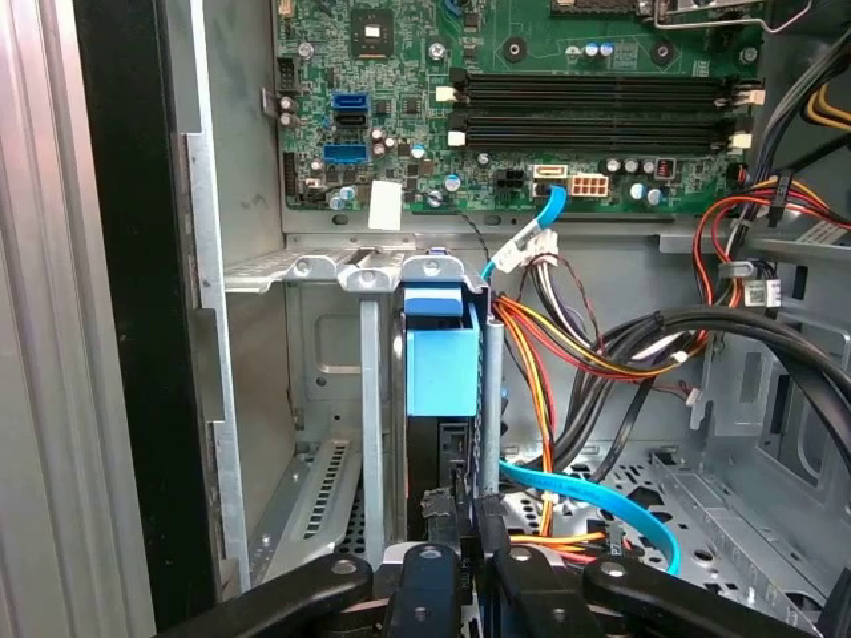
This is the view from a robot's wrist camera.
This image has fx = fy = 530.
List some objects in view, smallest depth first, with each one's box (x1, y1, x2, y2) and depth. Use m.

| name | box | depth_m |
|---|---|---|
| black cable bundle | [554, 306, 851, 481] | 0.205 |
| red and yellow wire | [496, 308, 556, 536] | 0.247 |
| red and yellow wire | [693, 178, 851, 307] | 0.248 |
| black cable bundle | [730, 28, 851, 259] | 0.255 |
| red and yellow wire | [493, 296, 679, 381] | 0.255 |
| green motherboard | [278, 0, 762, 215] | 0.267 |
| black memory slot | [465, 133, 722, 154] | 0.274 |

